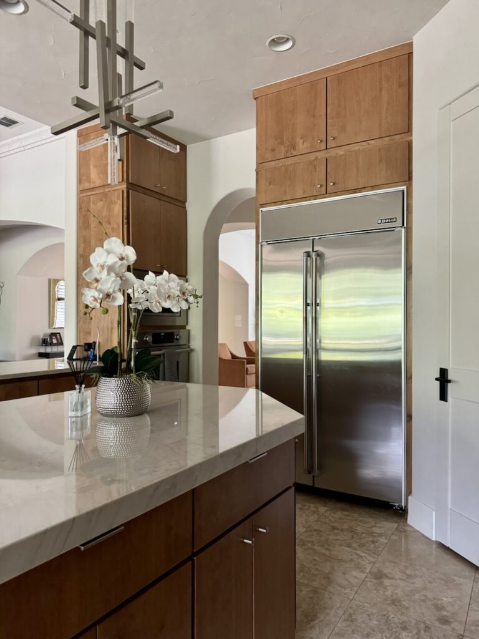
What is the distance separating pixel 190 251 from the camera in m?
4.66

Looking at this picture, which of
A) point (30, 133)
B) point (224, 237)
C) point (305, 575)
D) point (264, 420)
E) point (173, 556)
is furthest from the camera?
point (224, 237)

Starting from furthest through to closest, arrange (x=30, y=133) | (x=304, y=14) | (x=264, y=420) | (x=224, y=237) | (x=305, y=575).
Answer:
(x=224, y=237), (x=30, y=133), (x=304, y=14), (x=305, y=575), (x=264, y=420)

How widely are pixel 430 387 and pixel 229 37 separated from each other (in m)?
2.45

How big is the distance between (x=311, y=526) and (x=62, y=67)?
348cm

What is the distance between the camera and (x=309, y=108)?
3365 millimetres

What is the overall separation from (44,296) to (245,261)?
459 centimetres

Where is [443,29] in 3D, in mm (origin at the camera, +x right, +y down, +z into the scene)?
(1144, -1627, 2654)

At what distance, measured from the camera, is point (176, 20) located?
2781mm

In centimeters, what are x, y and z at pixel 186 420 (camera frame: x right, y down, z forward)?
(-18, 34, 158)

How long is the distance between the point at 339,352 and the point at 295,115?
1.73 m

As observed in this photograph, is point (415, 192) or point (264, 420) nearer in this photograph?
point (264, 420)

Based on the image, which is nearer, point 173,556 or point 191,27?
point 173,556

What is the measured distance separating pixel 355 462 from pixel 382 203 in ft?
5.60

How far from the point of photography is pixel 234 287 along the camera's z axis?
452 inches

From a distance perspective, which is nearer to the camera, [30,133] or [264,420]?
[264,420]

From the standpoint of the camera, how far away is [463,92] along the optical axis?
2.49 metres

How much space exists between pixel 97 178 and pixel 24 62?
1.18 meters

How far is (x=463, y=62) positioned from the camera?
249cm

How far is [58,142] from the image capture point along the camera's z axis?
5102 mm

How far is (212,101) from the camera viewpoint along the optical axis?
12.4 feet

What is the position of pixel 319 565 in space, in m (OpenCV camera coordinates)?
(0.40, 1.25, 2.40)

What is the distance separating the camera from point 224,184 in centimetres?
442
